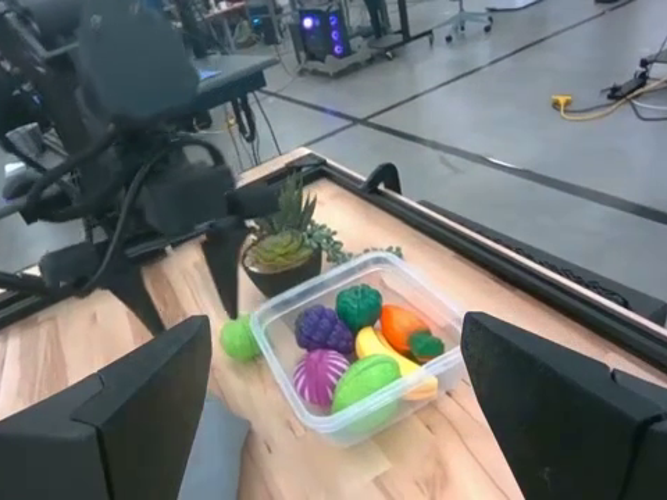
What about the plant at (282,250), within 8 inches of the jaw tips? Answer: Nope
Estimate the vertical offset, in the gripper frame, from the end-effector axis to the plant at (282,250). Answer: Down by 5.1 inches
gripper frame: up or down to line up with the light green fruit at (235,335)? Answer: Down
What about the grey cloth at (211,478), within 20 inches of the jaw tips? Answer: Yep
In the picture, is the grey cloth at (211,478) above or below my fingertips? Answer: Below
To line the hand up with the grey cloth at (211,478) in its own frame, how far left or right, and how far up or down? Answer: Left by 3.0 inches, then down by 9.5 inches
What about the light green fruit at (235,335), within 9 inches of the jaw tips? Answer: Nope
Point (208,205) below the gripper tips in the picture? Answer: Nope
